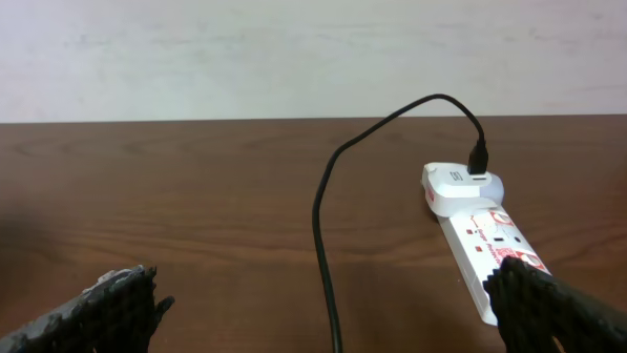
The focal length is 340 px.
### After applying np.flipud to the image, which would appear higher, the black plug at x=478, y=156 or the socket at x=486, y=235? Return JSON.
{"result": "the socket"}

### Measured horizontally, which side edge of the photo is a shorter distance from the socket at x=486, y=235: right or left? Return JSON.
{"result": "right"}

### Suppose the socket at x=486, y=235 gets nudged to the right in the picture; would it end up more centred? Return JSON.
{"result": "no"}

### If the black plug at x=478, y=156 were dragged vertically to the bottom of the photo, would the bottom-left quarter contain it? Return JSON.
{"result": "no"}

